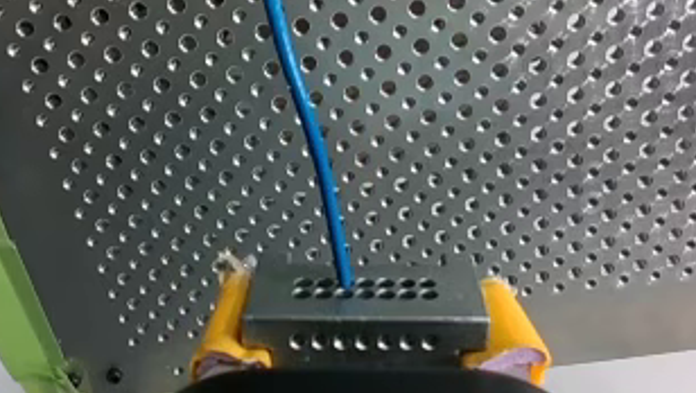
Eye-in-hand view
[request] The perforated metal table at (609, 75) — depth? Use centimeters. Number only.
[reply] 36.4
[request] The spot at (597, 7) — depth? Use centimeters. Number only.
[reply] 34.6
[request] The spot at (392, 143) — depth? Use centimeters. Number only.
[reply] 38.4
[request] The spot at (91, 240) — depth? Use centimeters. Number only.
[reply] 41.9
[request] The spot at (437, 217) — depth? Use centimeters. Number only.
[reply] 40.8
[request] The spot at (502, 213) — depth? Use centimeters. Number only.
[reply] 40.6
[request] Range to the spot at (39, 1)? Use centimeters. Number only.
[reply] 34.6
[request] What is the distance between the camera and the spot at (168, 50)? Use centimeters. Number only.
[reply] 35.8
